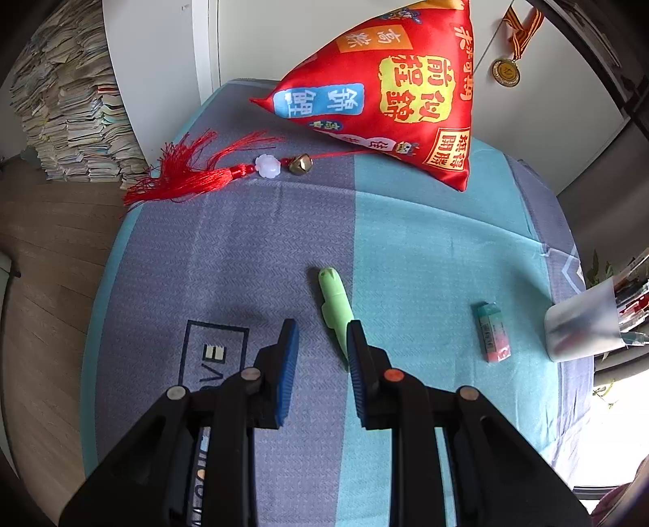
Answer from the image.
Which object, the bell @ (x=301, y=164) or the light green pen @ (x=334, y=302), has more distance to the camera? Looks like the bell.
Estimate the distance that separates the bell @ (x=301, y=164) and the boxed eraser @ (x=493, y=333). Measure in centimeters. I get 20.1 cm.
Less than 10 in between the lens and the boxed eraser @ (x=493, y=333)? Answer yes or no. Yes.
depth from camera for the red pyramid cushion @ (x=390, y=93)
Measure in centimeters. It's roughly 13.1 cm from the lens.
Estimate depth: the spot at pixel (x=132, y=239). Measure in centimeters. Somewhere near 14.2 cm.
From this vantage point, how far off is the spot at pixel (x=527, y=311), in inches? It's about 7.3 in away.
